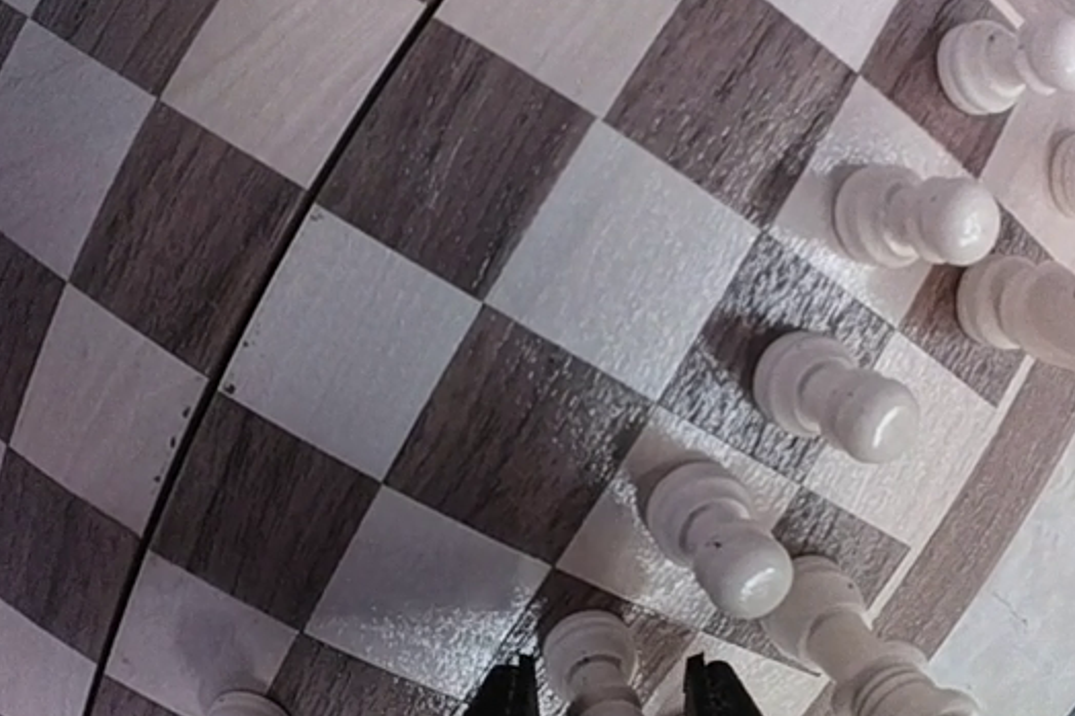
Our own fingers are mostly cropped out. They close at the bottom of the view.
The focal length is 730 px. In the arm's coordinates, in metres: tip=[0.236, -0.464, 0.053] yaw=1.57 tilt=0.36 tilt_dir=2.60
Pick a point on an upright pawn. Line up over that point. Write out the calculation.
Upright pawn: at (606, 680)
Spot straight below the gripper: (610, 692)
Offset right in the image ≈ 0.001 m
Offset up in the image ≈ -0.001 m
Image right, in the arm's axes = (cos(yaw), sin(yaw)) = (cos(1.57), sin(1.57)) = (0.001, 1.000)
Image up, in the arm's axes = (-sin(yaw), cos(yaw)) = (-1.000, 0.001)
Move = offset right × image right + offset up × image up = 0.001 × (0.001, 1.000) + (-0.001) × (-1.000, 0.001) = (0.001, 0.001) m
Goal = tip + move = (0.236, -0.464) + (0.001, 0.001) = (0.237, -0.463) m
Length of the move = √(0.001² + 0.001²) = 0.001 m
Lined up to begin with (within 0.02 m)? 0.001 < 0.02, so yes
